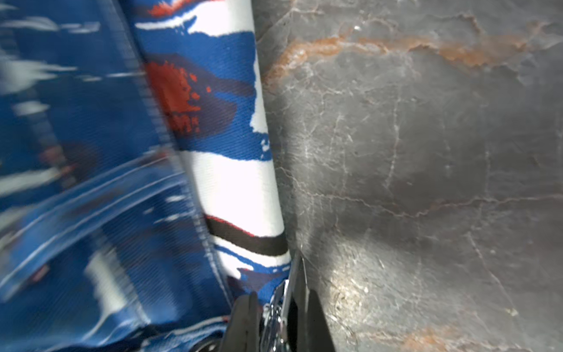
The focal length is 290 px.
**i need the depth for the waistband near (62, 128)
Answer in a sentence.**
In camera coordinates, the waistband near (62, 128) has a depth of 8.7 centimeters.

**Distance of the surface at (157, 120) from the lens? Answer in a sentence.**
Seen from the camera, the surface at (157, 120) lies at a depth of 10.7 centimeters.

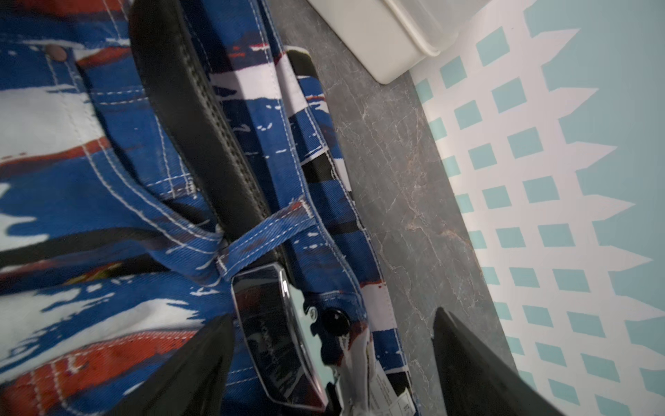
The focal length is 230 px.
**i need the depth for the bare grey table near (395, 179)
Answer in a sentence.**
In camera coordinates, the bare grey table near (395, 179) has a depth of 28.7 centimeters.

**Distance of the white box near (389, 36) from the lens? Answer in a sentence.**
Seen from the camera, the white box near (389, 36) lies at a depth of 25.1 centimeters.

